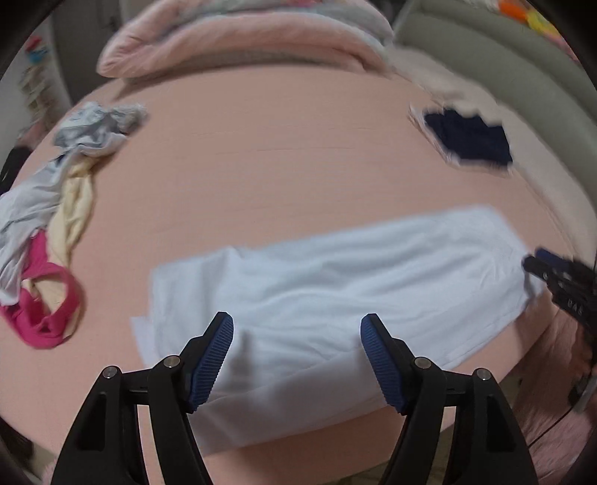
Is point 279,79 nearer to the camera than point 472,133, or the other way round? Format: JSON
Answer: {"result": "point 472,133"}
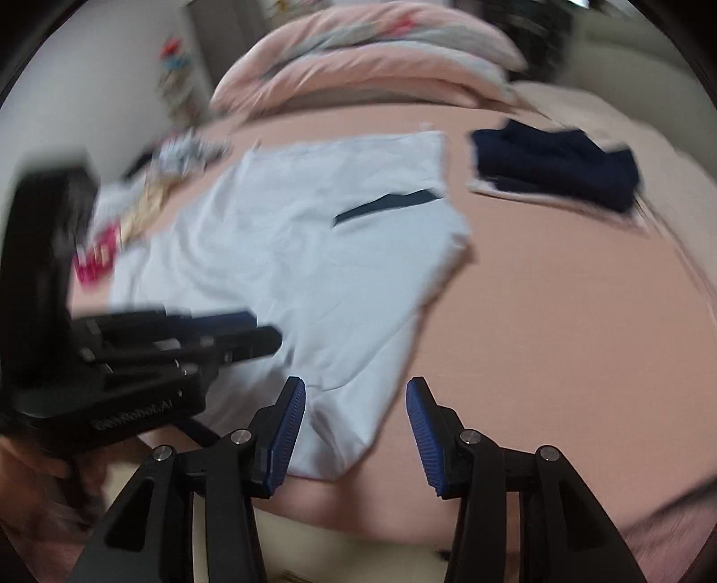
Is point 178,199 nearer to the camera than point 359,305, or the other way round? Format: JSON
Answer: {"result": "point 359,305"}
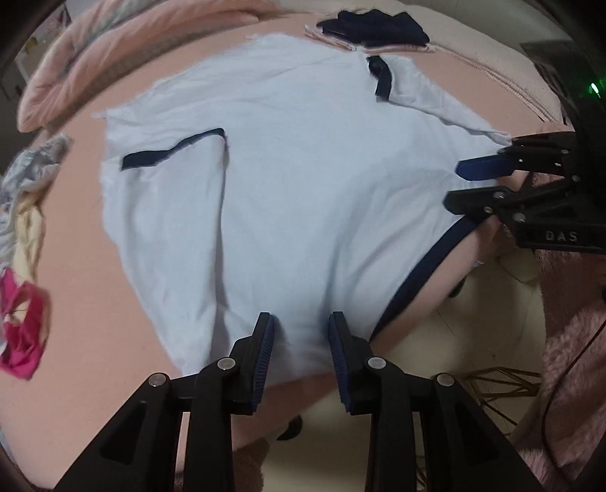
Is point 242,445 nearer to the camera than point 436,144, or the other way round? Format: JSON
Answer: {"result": "point 242,445"}
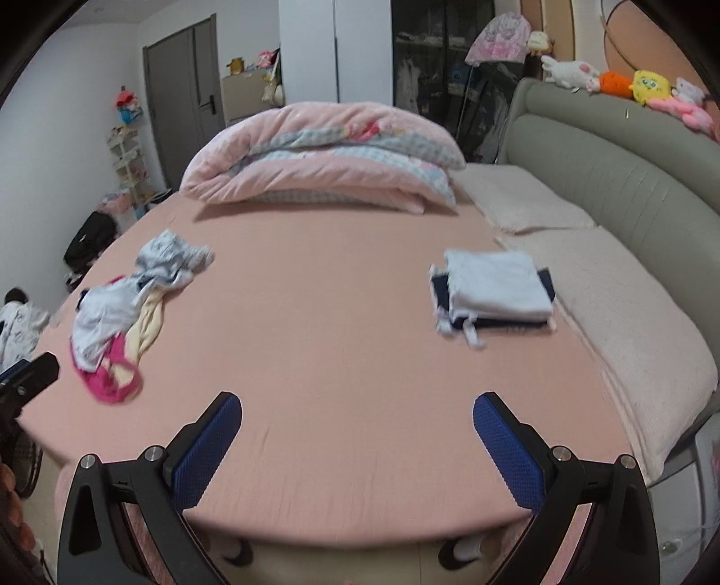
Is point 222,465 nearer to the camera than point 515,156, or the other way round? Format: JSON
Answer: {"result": "point 222,465"}
